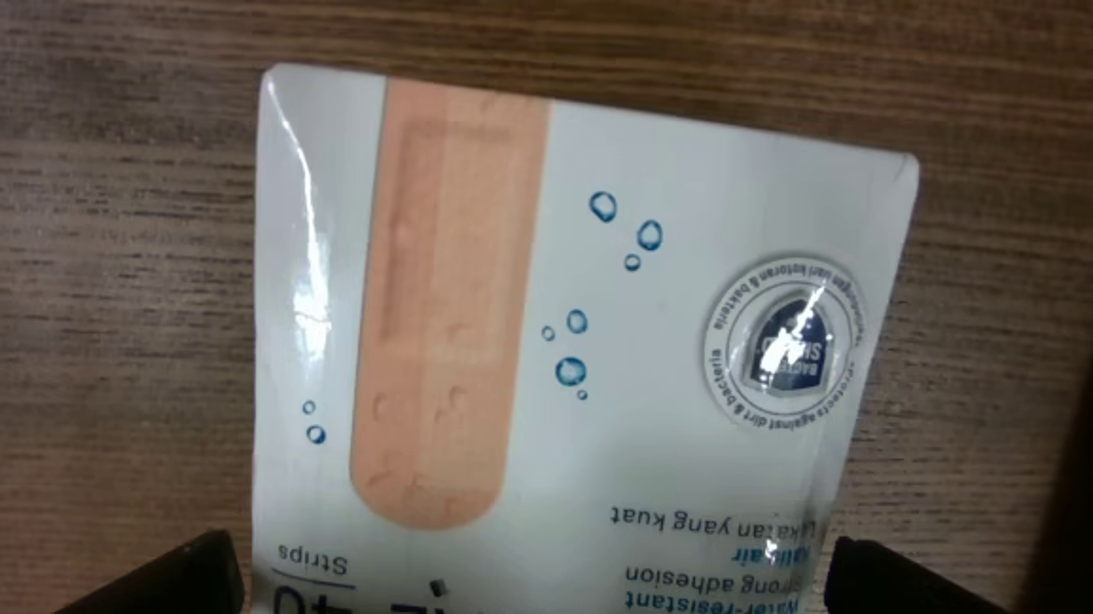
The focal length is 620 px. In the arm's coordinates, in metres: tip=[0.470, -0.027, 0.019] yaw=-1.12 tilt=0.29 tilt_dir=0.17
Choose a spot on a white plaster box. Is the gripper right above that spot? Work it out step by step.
White plaster box: at (584, 361)
Where the gripper would land: (548, 564)
Offset right in the picture ≈ 0.003 m
Offset up in the picture ≈ 0.034 m
Picture right, in the arm's axes = (cos(yaw), sin(yaw)) = (cos(-1.12), sin(-1.12)) = (0.436, -0.900)
Picture up, in the arm's axes = (-sin(yaw), cos(yaw)) = (0.900, 0.436)
Move = offset right · picture right + offset up · picture up = 0.003 · (0.436, -0.900) + 0.034 · (0.900, 0.436) = (0.032, 0.012) m
New position = tip + move = (0.470, -0.027) + (0.032, 0.012) = (0.502, -0.015) m
Distance to move = √(0.032² + 0.012²) = 0.034 m
Lined up (within 0.02 m)? 0.034 ≥ 0.02, so no
